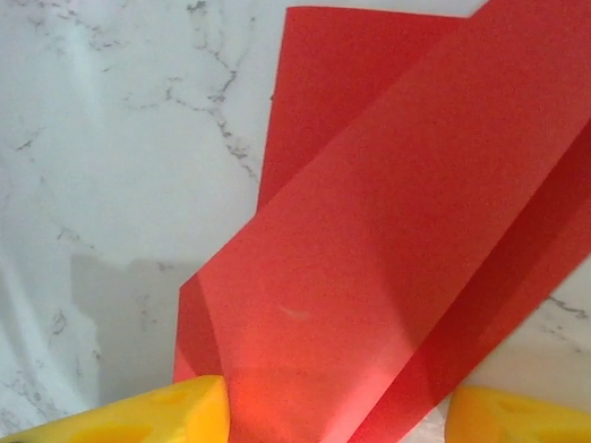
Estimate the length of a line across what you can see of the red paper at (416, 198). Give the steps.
Real size ≈ 3.7 cm
Edge pixels: (336, 138), (488, 253)
Apparent size = √((488 - 336)² + (253 - 138)²) = 191 px
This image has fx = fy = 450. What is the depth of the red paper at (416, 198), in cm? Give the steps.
Depth = focal length × real size / apparent size = 450 × 3.7 / 191 = 8.7 cm
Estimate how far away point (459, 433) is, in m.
0.091
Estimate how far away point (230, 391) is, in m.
0.100
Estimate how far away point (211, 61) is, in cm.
11.6
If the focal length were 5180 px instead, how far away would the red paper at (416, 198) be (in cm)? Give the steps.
Depth = focal length × real size / apparent size = 5180 × 3.7 / 191 = 100.3 cm
